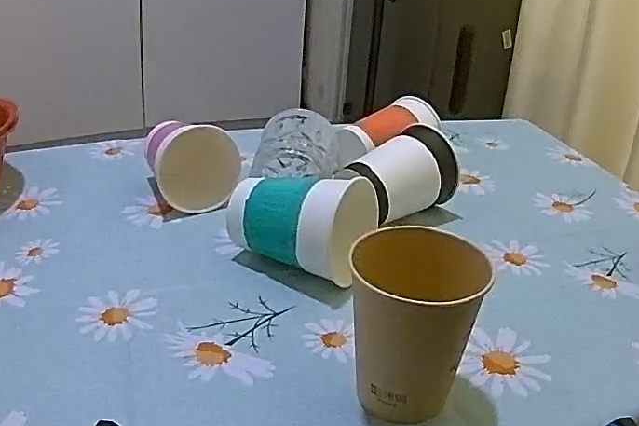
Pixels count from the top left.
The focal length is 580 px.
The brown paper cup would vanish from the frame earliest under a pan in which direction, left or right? left
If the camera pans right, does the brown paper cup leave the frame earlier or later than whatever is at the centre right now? later
